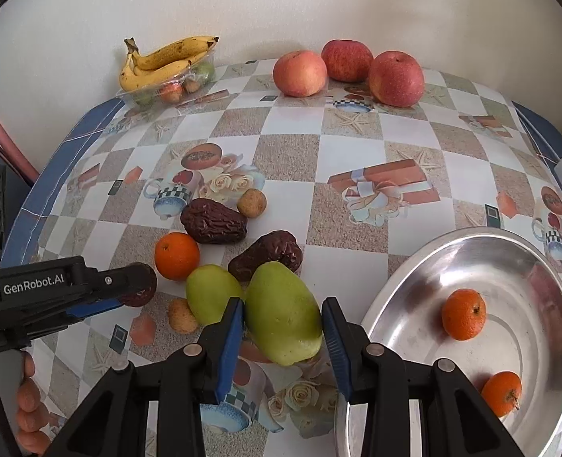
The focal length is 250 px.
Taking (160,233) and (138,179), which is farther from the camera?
(138,179)

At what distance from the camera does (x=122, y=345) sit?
167 mm

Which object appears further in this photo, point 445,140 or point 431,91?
point 431,91

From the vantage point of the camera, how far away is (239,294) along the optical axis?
153mm

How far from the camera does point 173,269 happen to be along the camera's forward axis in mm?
171

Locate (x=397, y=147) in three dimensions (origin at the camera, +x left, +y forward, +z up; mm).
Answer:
(-119, 220, 84)

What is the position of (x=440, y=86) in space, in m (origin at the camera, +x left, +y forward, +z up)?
(-0.256, 0.283, 0.234)

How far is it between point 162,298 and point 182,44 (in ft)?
1.247

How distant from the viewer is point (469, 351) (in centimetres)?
12.6

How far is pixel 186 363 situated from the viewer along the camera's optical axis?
0.067 meters

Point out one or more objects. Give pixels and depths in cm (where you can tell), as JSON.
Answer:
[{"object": "orange", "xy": [177, 255], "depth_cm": 17.1}, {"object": "small brown fruit", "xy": [252, 203], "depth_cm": 19.5}, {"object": "steel dish", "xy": [481, 247], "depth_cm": 14.1}, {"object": "clear tray", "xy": [150, 97]}, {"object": "green mango", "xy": [284, 312], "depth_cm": 10.7}, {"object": "table", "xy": [353, 159], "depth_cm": 22.1}]

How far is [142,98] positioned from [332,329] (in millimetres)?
471

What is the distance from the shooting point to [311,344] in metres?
0.107

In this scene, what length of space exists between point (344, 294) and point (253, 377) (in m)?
0.088

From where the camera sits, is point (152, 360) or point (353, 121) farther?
point (353, 121)

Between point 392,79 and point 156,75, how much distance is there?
35.9 cm

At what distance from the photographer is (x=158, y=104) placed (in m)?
0.376

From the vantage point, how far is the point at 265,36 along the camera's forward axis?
0.350 meters
